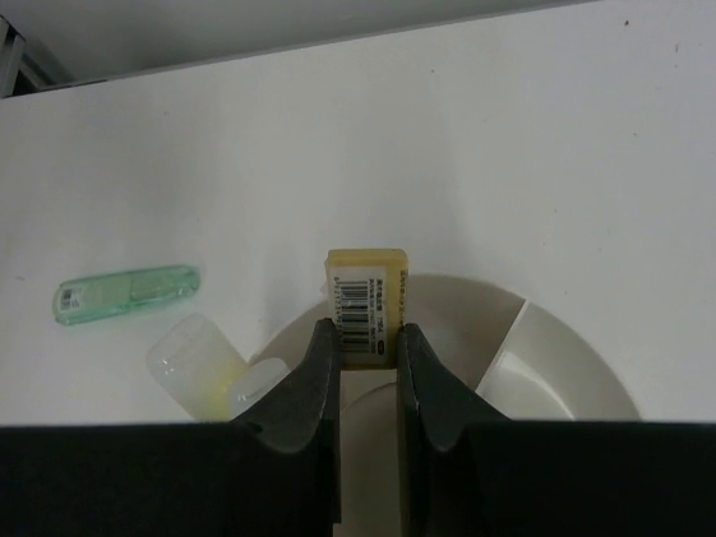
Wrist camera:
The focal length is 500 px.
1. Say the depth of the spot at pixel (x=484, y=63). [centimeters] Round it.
About 34 centimeters.
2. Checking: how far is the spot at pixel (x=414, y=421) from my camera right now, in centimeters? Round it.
About 8 centimeters.
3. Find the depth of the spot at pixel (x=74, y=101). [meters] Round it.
About 0.38 meters.
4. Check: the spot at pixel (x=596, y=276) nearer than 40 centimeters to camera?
Yes.
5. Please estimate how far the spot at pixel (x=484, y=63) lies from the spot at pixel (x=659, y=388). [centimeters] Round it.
About 23 centimeters.
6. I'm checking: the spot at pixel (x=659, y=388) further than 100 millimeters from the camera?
Yes.
